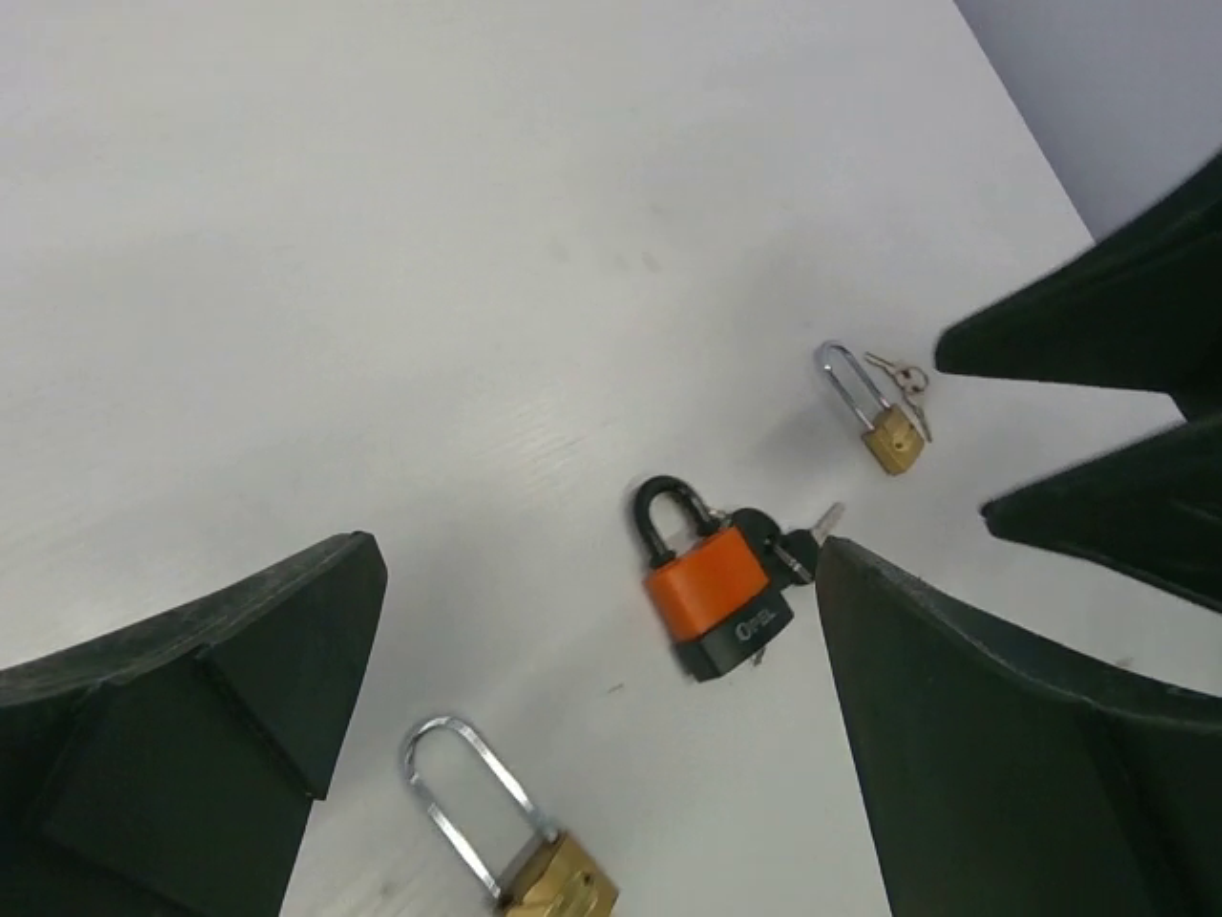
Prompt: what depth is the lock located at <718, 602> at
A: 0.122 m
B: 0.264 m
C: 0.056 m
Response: B

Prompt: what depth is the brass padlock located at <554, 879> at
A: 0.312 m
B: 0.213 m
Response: B

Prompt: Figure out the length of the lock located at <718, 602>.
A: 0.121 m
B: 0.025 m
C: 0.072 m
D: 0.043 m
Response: C

